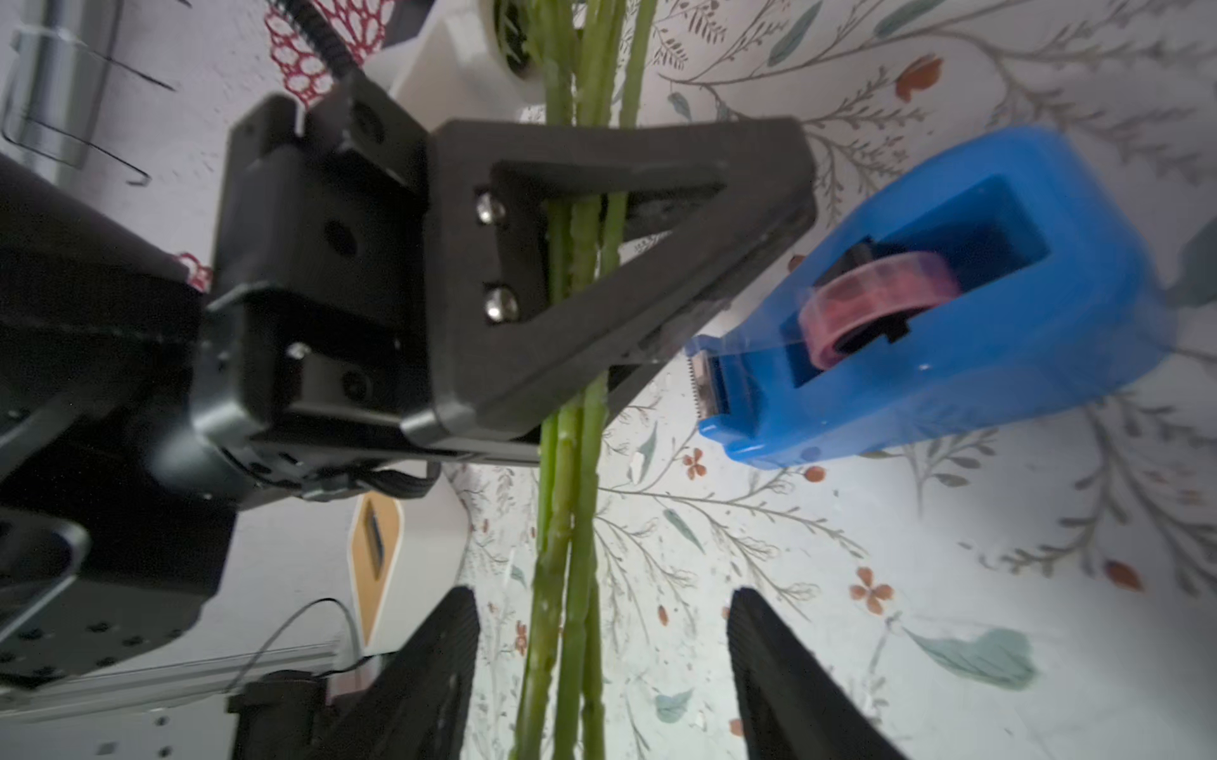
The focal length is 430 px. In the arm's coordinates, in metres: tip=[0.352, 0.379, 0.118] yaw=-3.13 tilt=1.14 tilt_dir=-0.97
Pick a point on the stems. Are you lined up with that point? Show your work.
Stems: at (565, 527)
Spot straight below the gripper: (606, 614)
Error right in the image: about -0.001 m
Error up in the image: about 0.017 m
Image right, in the arm's axes = (cos(yaw), sin(yaw)) = (cos(-3.13), sin(-3.13)) = (-1.000, -0.012)
Image up, in the arm's axes = (-sin(yaw), cos(yaw)) = (0.012, -1.000)
Move = error right * image right + error up * image up = -0.001 * (-1.000, -0.012) + 0.017 * (0.012, -1.000) = (0.001, -0.017) m
New position = tip + move = (0.352, 0.379) + (0.001, -0.017) = (0.353, 0.362) m
Distance to move = sqrt(0.001^2 + (-0.017)^2) = 0.017 m
Lined up (within 0.02 m)? 0.017 < 0.02, so yes
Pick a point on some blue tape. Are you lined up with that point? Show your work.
Blue tape: at (987, 368)
Spot straight below the gripper: (606, 614)
Error right in the image: about 0.069 m
Error up in the image: about 0.048 m
Image right, in the arm's axes = (cos(yaw), sin(yaw)) = (cos(-3.13), sin(-3.13)) = (-1.000, -0.012)
Image up, in the arm's axes = (-sin(yaw), cos(yaw)) = (0.012, -1.000)
Move = error right * image right + error up * image up = 0.069 * (-1.000, -0.012) + 0.048 * (0.012, -1.000) = (-0.068, -0.049) m
New position = tip + move = (0.352, 0.379) + (-0.068, -0.049) = (0.284, 0.330) m
Distance to move = sqrt((-0.068)^2 + (-0.049)^2) = 0.084 m
Lined up (within 0.02 m)? 0.084 >= 0.02, so no
